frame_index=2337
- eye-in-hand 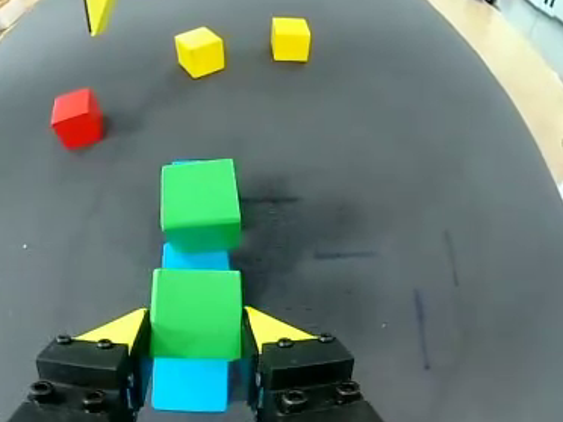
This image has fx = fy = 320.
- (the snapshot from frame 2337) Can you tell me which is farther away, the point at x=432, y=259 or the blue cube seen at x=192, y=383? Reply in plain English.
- The point at x=432, y=259 sits farther back.
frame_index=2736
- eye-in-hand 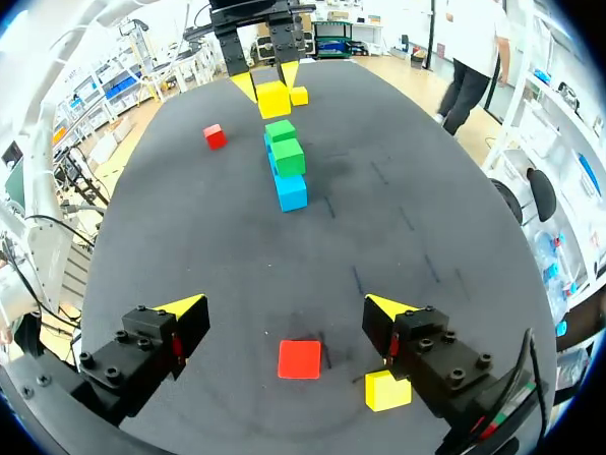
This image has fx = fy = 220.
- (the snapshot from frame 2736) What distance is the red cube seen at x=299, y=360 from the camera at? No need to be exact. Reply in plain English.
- 0.14 m.
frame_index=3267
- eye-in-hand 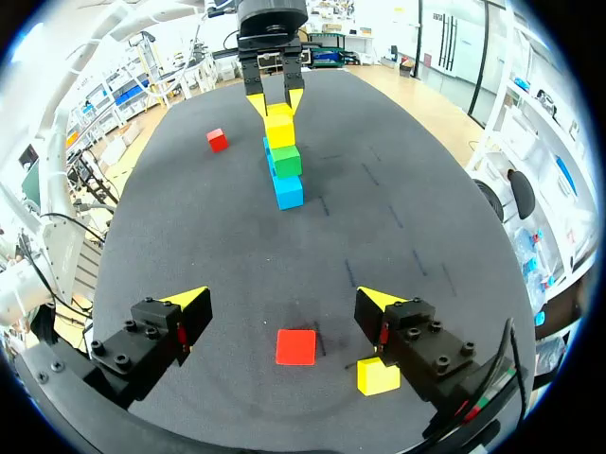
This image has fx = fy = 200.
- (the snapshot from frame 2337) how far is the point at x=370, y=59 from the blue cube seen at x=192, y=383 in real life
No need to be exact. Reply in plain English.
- My estimate is 0.30 m.
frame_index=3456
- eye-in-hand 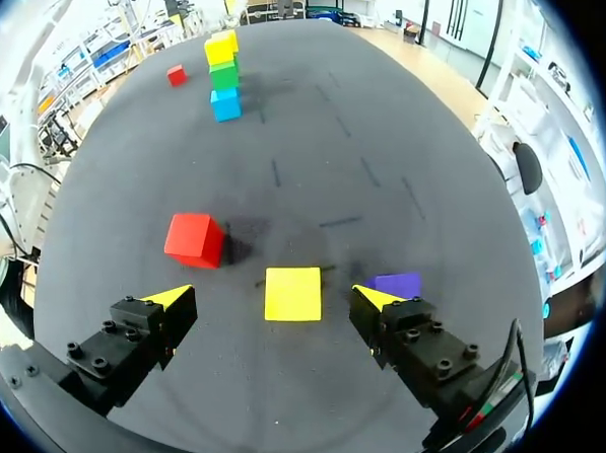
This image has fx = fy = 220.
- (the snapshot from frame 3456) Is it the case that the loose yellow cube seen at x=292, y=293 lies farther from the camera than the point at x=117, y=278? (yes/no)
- no
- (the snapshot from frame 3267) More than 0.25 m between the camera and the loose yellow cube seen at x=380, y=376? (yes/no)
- no
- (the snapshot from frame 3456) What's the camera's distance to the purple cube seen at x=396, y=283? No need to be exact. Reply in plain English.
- 0.11 m.
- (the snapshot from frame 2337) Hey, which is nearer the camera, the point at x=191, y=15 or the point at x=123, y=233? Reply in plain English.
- The point at x=123, y=233, it seems.
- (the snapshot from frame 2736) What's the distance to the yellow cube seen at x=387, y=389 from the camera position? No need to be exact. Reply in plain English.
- Roughly 0.13 m.
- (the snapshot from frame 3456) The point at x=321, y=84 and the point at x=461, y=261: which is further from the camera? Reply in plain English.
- That would be the point at x=321, y=84.
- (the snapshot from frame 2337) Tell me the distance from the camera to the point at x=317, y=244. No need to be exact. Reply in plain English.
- That's 0.18 m.
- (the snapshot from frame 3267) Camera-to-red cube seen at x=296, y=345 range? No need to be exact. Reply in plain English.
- Its depth is about 0.13 m.
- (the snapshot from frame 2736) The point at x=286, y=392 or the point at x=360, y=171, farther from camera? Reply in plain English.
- The more distant is the point at x=360, y=171.
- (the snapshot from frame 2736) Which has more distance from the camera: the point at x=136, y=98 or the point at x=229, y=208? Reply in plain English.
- The point at x=136, y=98, it's more distant.
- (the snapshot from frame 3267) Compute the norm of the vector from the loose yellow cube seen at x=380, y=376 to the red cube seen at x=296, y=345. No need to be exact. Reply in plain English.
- Approximately 0.09 m.
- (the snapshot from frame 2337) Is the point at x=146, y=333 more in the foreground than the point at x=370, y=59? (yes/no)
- yes
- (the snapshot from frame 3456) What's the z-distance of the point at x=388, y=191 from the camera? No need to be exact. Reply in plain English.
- 0.18 m, roughly.
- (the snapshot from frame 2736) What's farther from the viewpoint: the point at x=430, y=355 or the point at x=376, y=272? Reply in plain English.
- Looks like the point at x=376, y=272.
